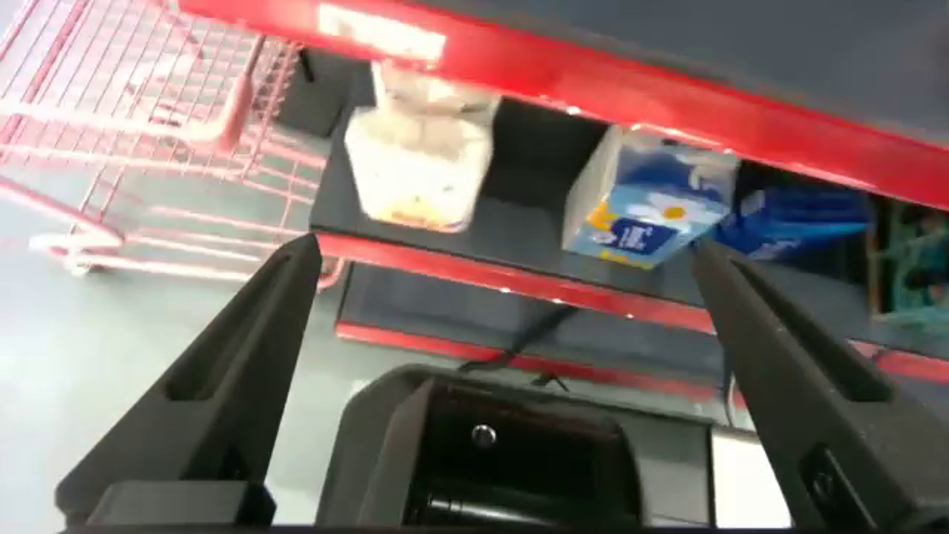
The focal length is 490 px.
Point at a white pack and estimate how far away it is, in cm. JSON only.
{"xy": [420, 149], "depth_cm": 54.5}
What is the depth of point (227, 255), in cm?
114.8
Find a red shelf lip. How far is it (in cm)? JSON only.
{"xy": [593, 74], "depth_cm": 28.5}
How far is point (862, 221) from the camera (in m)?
0.602
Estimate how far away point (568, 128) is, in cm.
71.9
